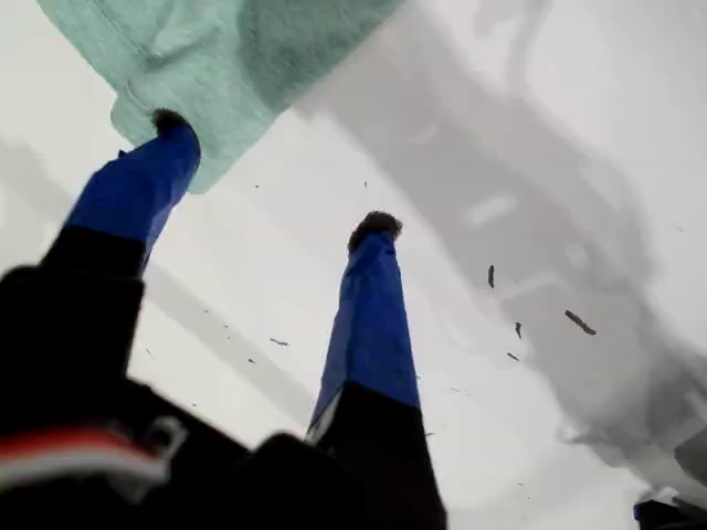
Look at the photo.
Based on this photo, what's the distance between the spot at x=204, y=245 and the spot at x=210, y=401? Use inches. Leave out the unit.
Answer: 5.3
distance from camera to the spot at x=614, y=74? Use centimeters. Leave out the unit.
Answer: 15.7
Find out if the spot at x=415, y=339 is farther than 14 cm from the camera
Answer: yes
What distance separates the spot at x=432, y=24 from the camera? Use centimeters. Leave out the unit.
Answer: 16.6
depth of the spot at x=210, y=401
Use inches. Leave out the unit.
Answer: 14.0
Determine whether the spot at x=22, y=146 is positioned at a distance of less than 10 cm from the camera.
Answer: no
